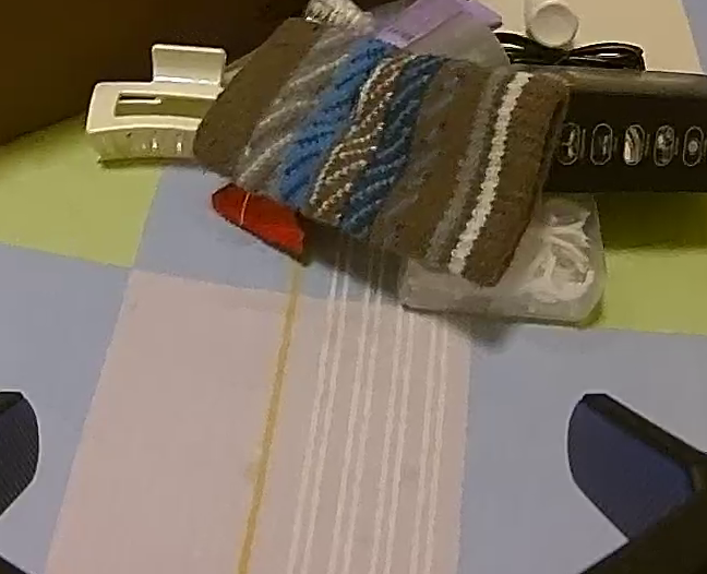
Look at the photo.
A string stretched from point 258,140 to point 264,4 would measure eleven centimetres.
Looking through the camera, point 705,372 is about thirty-four centimetres away.
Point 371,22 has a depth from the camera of forty-one centimetres.
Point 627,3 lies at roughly forty-eight centimetres from the camera.
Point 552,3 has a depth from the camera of forty-one centimetres.
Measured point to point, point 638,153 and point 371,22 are sixteen centimetres apart.
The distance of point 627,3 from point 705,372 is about twenty-six centimetres.
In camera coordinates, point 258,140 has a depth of thirty-three centimetres.
